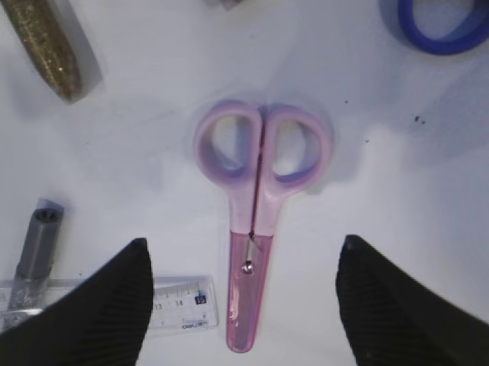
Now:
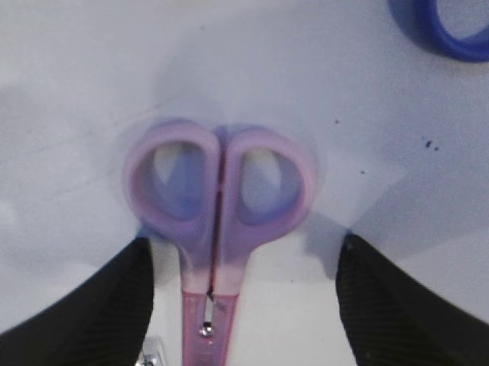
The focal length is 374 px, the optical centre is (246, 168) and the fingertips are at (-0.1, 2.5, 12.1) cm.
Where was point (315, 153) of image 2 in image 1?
[332, 126]
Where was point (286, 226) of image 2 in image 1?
[309, 181]
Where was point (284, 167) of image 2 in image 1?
[308, 136]
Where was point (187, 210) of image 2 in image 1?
[236, 169]
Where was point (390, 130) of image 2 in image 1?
[386, 107]
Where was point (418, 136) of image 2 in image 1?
[408, 113]
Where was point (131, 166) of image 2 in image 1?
[199, 135]
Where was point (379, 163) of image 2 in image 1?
[379, 134]
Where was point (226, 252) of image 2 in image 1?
[264, 199]
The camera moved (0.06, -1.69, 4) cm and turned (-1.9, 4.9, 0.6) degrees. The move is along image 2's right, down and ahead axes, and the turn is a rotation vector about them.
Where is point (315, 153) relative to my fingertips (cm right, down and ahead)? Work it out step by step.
Match in image 1: (332, 126)
Lens distortion: small
Corrected for the turn = (332, 126) rotated by (1.9, -4.9, -0.6) degrees = (299, 113)
Disparity in y = 113 − 153 = -40 px
Pixels from centre = 113 − 168 = -55 px
Depth = (focal length × move down − pixels from centre × move ahead) ÷ disparity = (374 × (-1.69) − (-55) × 4) ÷ (-40) = (-632.06 − (-220)) ÷ (-40) = -412.06 ÷ (-40) = 10.3 cm
Right of the camera = (x − centre x) × depth ÷ focal length = (315 − 246) × 10.3 ÷ 374 = 1.9 cm
Down from the camera = (y − centre y) × depth ÷ focal length = (153 − 168) × 10.3 ÷ 374 = -0.4 cm
Offset = (right, down, depth) − fingertips = (1.9, -0.4, 10.3) − (-0.1, 2.5, 12.1) = (2.0, -2.9, -1.8) cm
Would closing now pinch that exact spot? no
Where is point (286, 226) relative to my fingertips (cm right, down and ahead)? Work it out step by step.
Match in image 1: (309, 181)
Lens distortion: small
Corrected for the turn = (309, 181) rotated by (1.9, -4.9, -0.6) degrees = (277, 168)
Disparity in y = 168 − 226 = -58 px
Pixels from centre = 168 − 168 = 0 px
Depth = (focal length × move down − pixels from centre × move ahead) ÷ disparity = (374 × (-1.69) − 0 × 4) ÷ (-58) = (-632.06 − 0) ÷ (-58) = -632.06 ÷ (-58) = 10.9 cm
Right of the camera = (x − centre x) × depth ÷ focal length = (286 − 246) × 10.9 ÷ 374 = 1.2 cm
Down from the camera = (y − centre y) × depth ÷ focal length = (226 − 168) × 10.9 ÷ 374 = 1.7 cm
Offset = (right, down, depth) − fingertips = (1.2, 1.7, 10.9) − (-0.1, 2.5, 12.1) = (1.3, -0.8, -1.2) cm
Would closing now pinch that exact spot? maybe
